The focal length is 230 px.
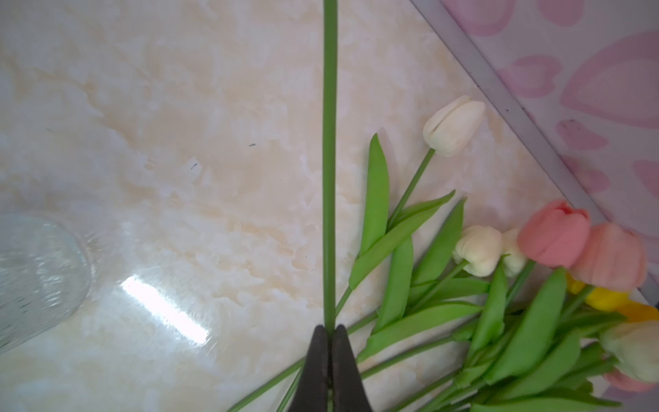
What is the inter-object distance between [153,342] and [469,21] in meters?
0.376

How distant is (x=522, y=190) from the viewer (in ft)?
0.720

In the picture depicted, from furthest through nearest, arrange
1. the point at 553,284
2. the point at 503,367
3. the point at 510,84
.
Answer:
the point at 510,84 > the point at 503,367 > the point at 553,284

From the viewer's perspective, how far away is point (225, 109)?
18.0 centimetres

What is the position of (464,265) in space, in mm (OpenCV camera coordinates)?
(116, 46, 195)

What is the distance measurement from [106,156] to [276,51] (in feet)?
0.489

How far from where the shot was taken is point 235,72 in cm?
17.8

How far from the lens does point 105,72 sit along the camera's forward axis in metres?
0.167

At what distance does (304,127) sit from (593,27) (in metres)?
0.207

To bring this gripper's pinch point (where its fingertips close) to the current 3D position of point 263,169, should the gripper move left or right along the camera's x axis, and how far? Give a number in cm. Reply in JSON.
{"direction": "left", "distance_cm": 5.1}

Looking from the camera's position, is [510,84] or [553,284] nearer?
[553,284]

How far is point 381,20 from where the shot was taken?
189 millimetres

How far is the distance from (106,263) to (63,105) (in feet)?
0.369

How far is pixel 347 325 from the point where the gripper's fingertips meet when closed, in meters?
0.128

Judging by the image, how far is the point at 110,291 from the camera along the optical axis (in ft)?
0.596

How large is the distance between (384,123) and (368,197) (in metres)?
0.062

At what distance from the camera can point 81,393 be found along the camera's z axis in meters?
0.186

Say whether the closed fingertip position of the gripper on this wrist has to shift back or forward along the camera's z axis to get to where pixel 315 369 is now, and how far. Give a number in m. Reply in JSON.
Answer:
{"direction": "back", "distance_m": 0.024}

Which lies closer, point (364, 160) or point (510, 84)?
point (364, 160)

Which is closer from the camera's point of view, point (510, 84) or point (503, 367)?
point (503, 367)

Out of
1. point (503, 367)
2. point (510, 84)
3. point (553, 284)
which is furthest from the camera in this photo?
point (510, 84)

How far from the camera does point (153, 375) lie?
19.2cm

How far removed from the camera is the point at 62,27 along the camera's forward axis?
162 millimetres

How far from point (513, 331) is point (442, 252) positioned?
0.274ft

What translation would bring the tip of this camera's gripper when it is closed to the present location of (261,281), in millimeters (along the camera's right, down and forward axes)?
(-55, 9, 102)

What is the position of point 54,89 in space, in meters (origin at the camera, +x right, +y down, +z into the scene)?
(-0.195, -0.079, 0.164)

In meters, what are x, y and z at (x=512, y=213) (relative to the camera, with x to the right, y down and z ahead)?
(0.176, 0.005, 0.220)
